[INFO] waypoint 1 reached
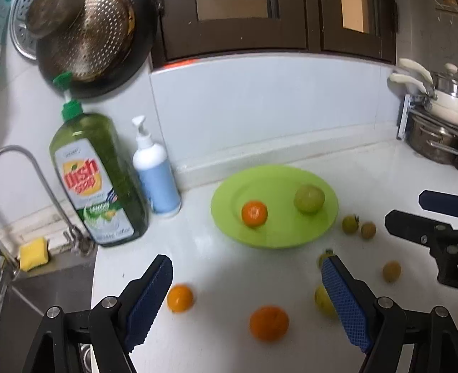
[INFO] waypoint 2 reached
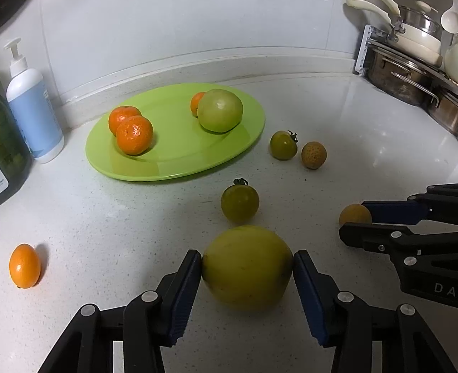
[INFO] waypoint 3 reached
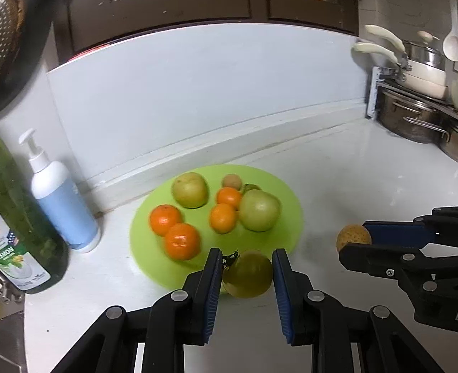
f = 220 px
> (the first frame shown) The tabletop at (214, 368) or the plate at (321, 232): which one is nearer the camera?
The tabletop.
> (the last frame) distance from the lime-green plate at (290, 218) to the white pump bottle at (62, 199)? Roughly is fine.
11 inches.
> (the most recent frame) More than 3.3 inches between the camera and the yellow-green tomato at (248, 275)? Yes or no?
Yes.
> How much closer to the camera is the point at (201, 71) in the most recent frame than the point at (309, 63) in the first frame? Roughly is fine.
4 inches.
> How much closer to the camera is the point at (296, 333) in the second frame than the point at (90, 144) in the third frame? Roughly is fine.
7 inches.
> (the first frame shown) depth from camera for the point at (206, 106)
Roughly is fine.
16 inches.
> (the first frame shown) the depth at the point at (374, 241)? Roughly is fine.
11 inches.
